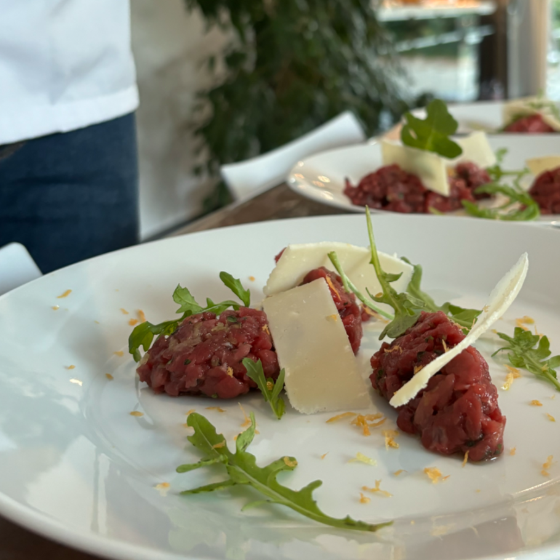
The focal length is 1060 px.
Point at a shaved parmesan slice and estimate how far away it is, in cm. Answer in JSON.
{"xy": [475, 332], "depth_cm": 39.7}
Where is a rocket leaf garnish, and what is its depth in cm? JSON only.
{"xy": [256, 474], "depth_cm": 36.8}
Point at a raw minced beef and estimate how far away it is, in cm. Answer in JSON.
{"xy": [415, 192], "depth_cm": 62.8}
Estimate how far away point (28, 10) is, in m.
0.650
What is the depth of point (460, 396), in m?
0.396
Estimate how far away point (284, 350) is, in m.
0.430
